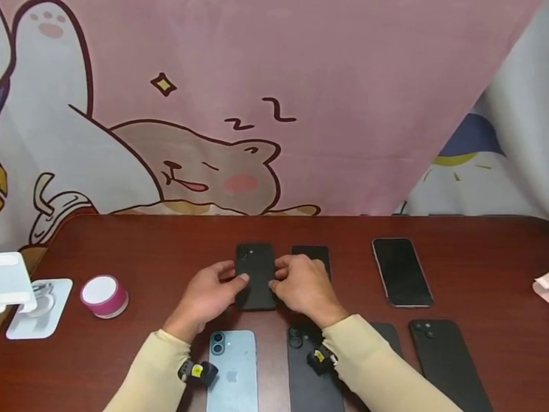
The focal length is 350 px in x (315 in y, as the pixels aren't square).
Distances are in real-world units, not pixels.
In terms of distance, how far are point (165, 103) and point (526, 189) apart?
63.0 cm

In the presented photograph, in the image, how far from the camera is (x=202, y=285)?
49.1cm

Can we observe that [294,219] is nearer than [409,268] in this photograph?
No

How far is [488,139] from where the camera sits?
58.8 cm

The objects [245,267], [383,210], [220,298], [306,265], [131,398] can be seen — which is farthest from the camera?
[383,210]

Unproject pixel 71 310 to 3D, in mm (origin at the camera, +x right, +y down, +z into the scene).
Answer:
(-355, 202, 577)

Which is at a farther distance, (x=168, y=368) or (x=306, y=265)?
(x=306, y=265)

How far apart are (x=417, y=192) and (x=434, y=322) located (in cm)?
26.8

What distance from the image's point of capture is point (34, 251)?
0.67 m

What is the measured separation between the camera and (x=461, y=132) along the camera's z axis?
0.59m

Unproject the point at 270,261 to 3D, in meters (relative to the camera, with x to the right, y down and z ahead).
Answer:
(-0.009, 0.112, 0.632)

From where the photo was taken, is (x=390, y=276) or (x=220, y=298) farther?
(x=390, y=276)

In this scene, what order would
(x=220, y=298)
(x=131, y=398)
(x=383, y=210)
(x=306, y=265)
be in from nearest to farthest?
1. (x=131, y=398)
2. (x=220, y=298)
3. (x=306, y=265)
4. (x=383, y=210)

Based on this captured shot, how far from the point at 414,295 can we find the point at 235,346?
308 millimetres

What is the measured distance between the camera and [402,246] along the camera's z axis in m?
0.66

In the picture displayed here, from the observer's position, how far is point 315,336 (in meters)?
0.54

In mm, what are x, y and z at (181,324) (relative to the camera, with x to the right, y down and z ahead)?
(-122, 173, 445)

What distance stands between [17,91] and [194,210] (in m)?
0.38

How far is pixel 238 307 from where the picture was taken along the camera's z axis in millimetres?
577

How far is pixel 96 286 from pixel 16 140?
0.29 m

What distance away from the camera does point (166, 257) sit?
0.65 m

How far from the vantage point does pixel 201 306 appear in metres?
0.46

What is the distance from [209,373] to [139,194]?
404mm
